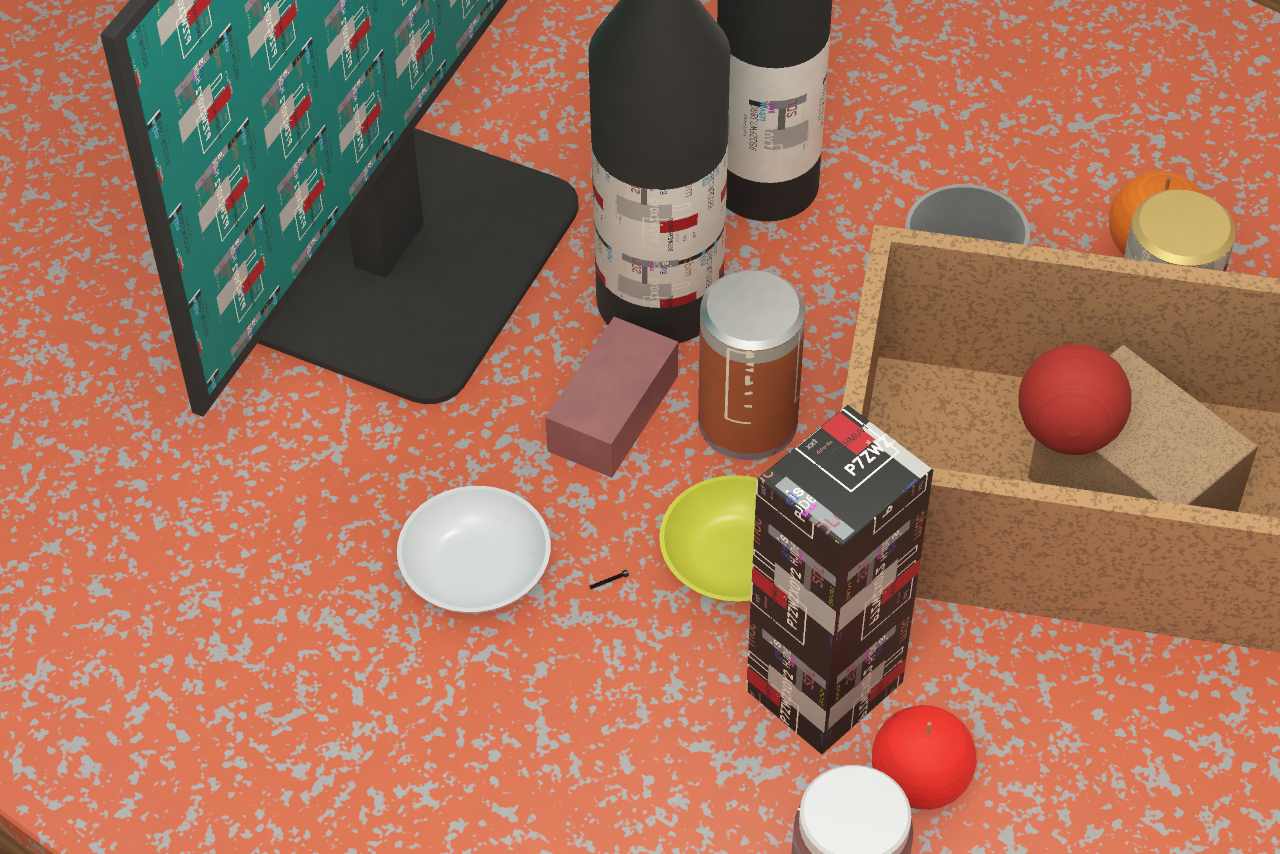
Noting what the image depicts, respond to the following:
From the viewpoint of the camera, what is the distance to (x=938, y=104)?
72.39 inches

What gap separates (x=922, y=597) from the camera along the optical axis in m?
1.572

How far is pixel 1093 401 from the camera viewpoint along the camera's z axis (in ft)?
4.903

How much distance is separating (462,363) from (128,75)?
43.8 centimetres

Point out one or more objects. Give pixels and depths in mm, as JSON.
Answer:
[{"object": "box", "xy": [835, 576], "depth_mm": 1356}, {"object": "monitor", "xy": [306, 155], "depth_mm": 1517}]

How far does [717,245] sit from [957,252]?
0.163 m

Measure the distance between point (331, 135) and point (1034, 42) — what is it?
1.978ft

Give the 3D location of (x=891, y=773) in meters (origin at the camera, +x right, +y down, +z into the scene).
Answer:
(0.146, 0.201, 1.449)

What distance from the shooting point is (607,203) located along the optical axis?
63.41 inches

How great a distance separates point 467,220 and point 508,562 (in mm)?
291

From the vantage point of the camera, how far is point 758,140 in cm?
170.6

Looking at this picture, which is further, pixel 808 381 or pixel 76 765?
pixel 808 381

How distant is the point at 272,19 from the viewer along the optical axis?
1415 mm

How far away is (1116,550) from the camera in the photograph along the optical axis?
1.495 m

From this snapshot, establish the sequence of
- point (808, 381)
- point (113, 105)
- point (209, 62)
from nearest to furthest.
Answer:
1. point (209, 62)
2. point (808, 381)
3. point (113, 105)

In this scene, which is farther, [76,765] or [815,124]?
[815,124]

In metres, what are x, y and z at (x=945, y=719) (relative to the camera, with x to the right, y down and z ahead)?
(0.178, 0.171, 1.457)

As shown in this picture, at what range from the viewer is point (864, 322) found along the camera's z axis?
5.102ft
